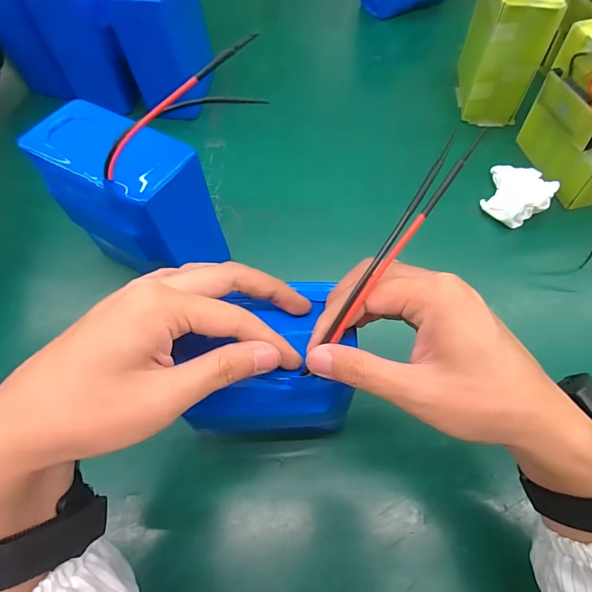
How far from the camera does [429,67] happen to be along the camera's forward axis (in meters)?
0.71

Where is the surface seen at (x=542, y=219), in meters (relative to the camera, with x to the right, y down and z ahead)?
(0.312, -0.094, 0.468)

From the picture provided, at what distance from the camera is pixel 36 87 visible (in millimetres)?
621

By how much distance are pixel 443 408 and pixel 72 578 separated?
0.20m

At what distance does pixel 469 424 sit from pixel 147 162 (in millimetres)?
304

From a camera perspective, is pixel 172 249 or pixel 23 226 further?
pixel 23 226

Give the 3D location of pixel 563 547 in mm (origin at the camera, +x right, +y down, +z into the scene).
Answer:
(149, 141, 188)

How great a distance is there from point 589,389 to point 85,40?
0.65 m

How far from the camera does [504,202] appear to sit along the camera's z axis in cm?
46.2

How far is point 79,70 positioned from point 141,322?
21.36 inches

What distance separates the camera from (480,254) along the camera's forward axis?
0.45 meters

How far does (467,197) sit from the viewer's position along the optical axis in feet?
1.58

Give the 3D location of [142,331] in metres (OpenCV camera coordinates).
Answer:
(-0.067, 0.017, 0.171)

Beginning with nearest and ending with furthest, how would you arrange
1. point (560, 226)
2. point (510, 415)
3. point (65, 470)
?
point (510, 415) < point (65, 470) < point (560, 226)

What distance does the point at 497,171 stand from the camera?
49.5cm

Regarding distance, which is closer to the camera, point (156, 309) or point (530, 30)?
point (156, 309)

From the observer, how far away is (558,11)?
0.45 m

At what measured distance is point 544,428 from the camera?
16.4 centimetres

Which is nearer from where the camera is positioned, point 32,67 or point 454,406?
point 454,406

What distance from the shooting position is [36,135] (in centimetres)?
34.7

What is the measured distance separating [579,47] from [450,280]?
417 millimetres

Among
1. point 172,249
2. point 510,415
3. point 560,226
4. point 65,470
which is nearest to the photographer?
point 510,415

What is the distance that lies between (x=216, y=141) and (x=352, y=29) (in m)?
0.45
